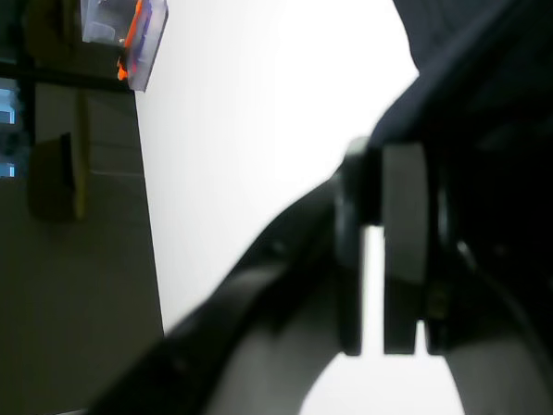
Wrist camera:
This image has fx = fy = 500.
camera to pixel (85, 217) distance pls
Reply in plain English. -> That's 2.24 metres.
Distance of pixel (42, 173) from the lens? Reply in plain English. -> Approximately 2.25 metres.
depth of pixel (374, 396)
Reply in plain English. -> 0.22 metres or so.
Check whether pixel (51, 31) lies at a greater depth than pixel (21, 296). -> Yep.
